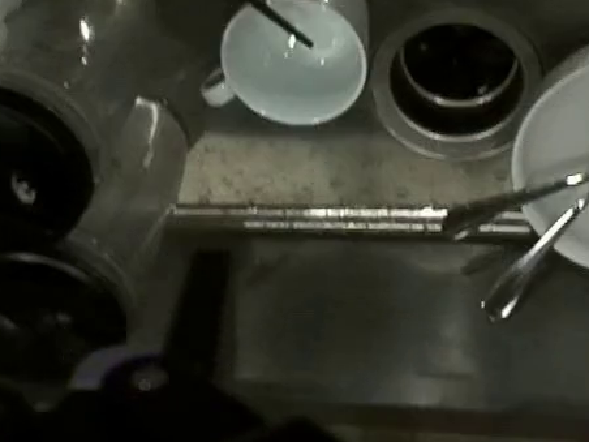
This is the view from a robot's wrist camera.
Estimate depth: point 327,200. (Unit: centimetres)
70.2 cm

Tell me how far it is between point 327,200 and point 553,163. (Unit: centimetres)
17.8 cm

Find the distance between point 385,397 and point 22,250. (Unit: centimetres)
23.7 cm

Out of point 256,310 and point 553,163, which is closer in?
point 553,163

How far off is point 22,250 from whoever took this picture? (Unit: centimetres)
53.5 cm

